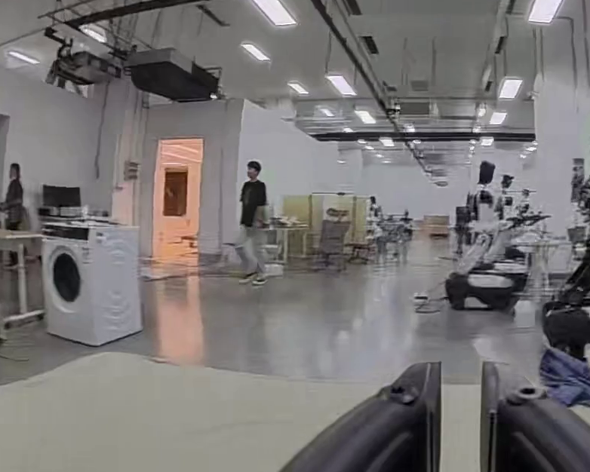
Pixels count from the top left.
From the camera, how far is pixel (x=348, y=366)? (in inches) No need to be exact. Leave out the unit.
112
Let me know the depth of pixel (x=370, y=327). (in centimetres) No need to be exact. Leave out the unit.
382
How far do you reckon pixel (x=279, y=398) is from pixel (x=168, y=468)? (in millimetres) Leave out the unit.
446
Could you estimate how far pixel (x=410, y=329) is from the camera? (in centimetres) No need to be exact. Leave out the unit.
367
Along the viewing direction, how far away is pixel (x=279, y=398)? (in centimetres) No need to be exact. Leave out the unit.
119
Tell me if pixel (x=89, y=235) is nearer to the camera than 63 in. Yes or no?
No.
